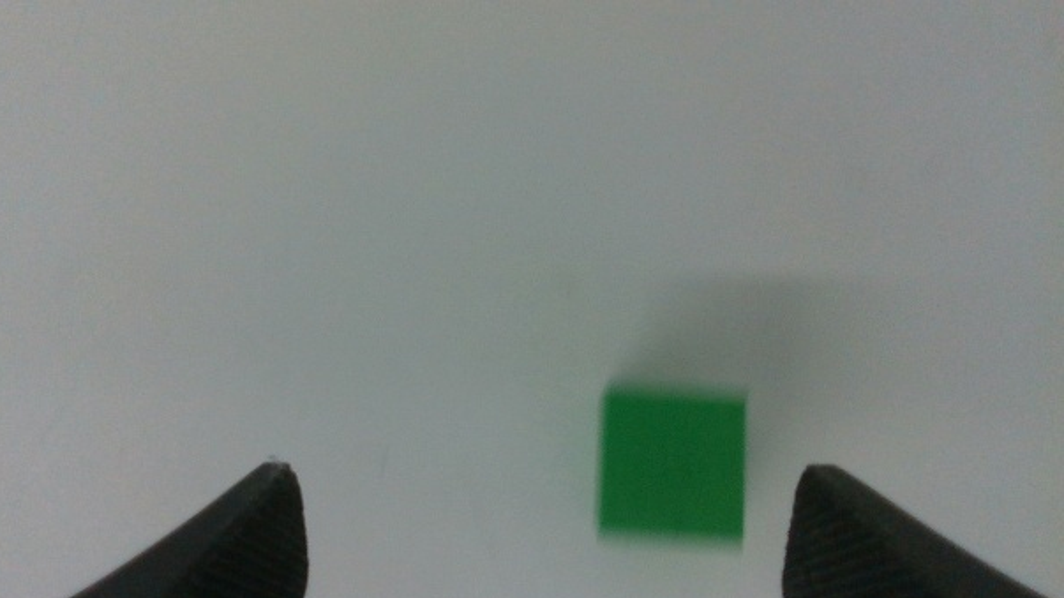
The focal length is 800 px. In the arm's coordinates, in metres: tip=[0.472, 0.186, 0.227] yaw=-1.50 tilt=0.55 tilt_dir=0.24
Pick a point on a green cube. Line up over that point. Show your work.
Green cube: pixel (673, 463)
Spot straight below the gripper: (569, 491)
Gap right in the picture ≈ 0.036 m
Gap up in the picture ≈ 0.011 m
Picture right, in the arm's axes = (cos(yaw), sin(yaw)) = (cos(-1.50), sin(-1.50)) = (0.071, -0.997)
Picture up, in the arm's axes = (-sin(yaw), cos(yaw)) = (0.997, 0.071)
Move = gap right * picture right + gap up * picture up = 0.036 * (0.071, -0.997) + 0.011 * (0.997, 0.071) = (0.014, -0.035) m
Target = tip + move = (0.472, 0.186) + (0.014, -0.035) = (0.486, 0.151) m
Distance to move = sqrt(0.014^2 + (-0.035)^2) = 0.038 m
Already lined up (within 0.02 m)? 0.038 >= 0.02, so no
